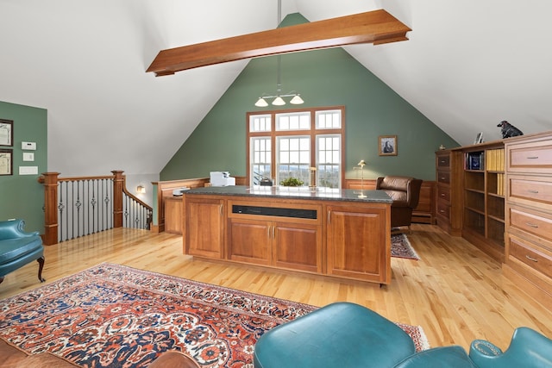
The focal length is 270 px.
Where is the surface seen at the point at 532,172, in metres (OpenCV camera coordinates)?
(2.33, -0.10, 2.42)

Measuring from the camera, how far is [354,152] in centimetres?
618

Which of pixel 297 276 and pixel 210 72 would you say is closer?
pixel 297 276

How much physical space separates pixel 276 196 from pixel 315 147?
3.79 m

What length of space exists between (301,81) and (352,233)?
15.7 feet

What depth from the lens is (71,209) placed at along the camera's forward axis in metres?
6.11

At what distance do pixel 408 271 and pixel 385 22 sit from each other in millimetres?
2908

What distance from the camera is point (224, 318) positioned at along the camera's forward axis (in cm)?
215

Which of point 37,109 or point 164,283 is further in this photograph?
point 37,109

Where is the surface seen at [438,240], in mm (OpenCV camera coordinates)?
(2708, 934, 4445)

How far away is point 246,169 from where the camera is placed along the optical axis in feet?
22.6

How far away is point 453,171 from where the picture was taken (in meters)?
4.55

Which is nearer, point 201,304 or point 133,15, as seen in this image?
point 201,304

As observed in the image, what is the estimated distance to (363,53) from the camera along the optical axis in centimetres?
544

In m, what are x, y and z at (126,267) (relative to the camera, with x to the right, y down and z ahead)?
(-1.82, 1.02, 3.24)

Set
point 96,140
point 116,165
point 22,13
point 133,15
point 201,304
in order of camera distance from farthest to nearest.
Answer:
point 116,165 > point 96,140 > point 133,15 > point 22,13 > point 201,304

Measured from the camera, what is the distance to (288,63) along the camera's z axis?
6.50 metres

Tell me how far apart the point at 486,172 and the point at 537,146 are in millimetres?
1478

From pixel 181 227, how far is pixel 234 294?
273 cm

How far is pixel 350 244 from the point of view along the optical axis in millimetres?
2689

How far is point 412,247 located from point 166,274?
347 cm

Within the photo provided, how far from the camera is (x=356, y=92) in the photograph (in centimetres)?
610

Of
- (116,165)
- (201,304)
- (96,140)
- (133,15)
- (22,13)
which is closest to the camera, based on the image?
(201,304)
